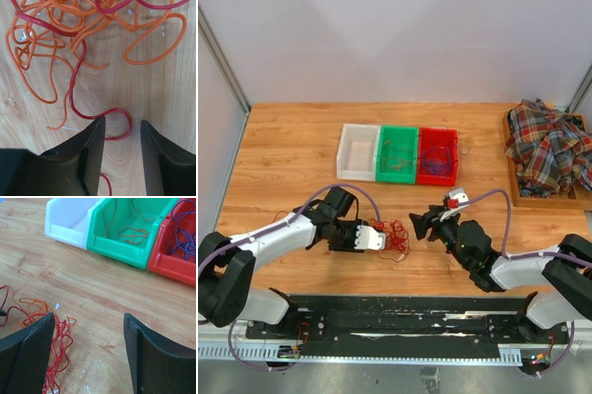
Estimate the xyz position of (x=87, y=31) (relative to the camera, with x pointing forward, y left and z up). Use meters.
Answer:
(0.121, 0.007, 0.045)

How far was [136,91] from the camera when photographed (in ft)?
0.45

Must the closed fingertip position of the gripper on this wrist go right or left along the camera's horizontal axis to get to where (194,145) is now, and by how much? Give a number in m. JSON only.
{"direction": "right", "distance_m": 0.060}

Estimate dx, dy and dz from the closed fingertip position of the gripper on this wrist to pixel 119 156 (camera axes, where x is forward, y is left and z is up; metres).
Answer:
(0.029, -0.001, -0.039)

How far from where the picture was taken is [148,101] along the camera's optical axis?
136mm

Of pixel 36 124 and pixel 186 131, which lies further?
pixel 36 124

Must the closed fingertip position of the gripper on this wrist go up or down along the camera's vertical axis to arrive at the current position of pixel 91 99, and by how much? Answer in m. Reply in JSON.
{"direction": "up", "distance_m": 0.019}

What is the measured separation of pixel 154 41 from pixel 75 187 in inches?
3.86

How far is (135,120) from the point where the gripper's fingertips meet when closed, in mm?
12

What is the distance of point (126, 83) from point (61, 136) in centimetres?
9.8

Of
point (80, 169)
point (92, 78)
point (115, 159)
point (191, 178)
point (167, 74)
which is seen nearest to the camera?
point (191, 178)

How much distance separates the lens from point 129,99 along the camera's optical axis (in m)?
0.14

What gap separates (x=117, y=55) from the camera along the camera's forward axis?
0.13m

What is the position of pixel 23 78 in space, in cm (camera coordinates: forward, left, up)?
(16.8, 6.5, 1.8)

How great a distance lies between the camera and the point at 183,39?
4.20 inches

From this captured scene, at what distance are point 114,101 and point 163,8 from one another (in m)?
0.08

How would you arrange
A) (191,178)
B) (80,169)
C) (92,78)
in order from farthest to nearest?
1. (92,78)
2. (80,169)
3. (191,178)

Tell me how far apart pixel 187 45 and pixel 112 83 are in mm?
61

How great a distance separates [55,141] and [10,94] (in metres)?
0.07

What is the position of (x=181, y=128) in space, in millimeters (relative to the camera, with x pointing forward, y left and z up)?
(136, -68, -25)

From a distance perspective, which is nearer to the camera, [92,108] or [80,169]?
[80,169]

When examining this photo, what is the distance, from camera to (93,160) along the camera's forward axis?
98 millimetres

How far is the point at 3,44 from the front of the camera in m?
0.17

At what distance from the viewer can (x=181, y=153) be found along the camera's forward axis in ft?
0.24

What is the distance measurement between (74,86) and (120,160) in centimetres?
8.8

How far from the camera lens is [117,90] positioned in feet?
0.47

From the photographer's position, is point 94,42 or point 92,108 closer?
point 94,42
